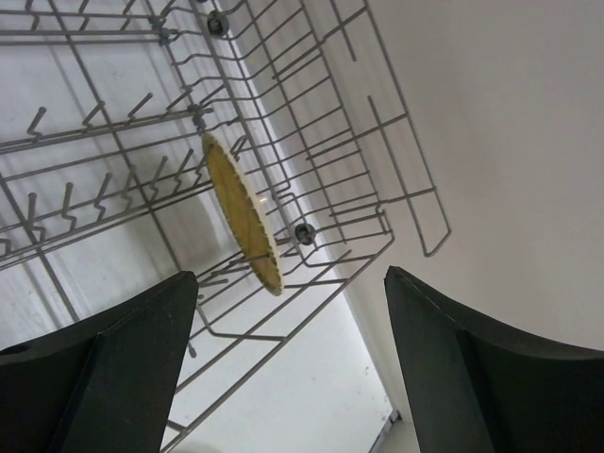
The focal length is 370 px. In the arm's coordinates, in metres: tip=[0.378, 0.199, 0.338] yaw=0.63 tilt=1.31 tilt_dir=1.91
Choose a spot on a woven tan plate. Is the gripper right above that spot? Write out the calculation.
Woven tan plate: at (260, 236)
Spot straight below the gripper: (66, 318)
Error right in the picture ≈ 0.090 m
Error up in the picture ≈ 0.062 m
Picture right, in the arm's axes = (cos(yaw), sin(yaw)) = (cos(0.63), sin(0.63)) = (0.808, 0.589)
Picture up, in the arm's axes = (-sin(yaw), cos(yaw)) = (-0.589, 0.808)
Move = error right × picture right + error up × picture up = 0.090 × (0.808, 0.589) + 0.062 × (-0.589, 0.808) = (0.036, 0.103) m
New position = tip + move = (0.378, 0.199) + (0.036, 0.103) = (0.414, 0.302) m
Distance to move = √(0.036² + 0.103²) = 0.109 m
Lined up (within 0.02 m)? 0.109 ≥ 0.02, so no
